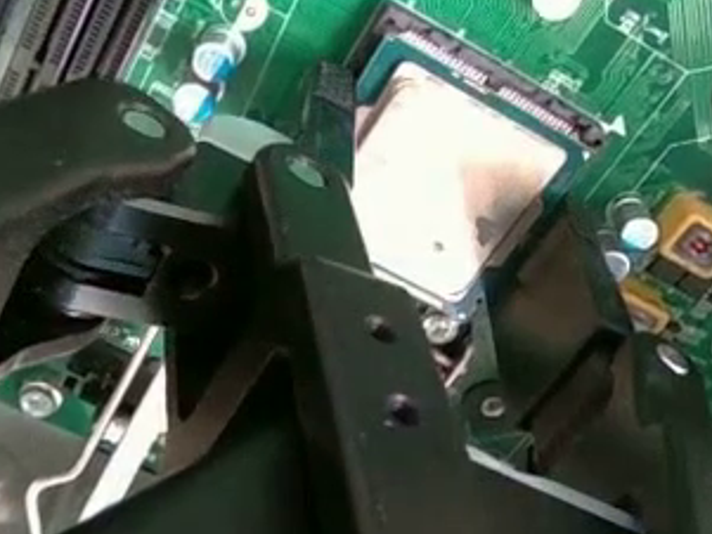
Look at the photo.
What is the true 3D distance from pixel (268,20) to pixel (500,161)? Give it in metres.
0.043

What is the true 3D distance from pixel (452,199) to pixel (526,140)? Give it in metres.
0.015

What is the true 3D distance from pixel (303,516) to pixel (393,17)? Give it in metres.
0.087

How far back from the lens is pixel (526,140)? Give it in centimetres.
14.6

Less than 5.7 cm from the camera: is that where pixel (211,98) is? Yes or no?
No

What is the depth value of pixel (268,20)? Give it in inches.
5.7

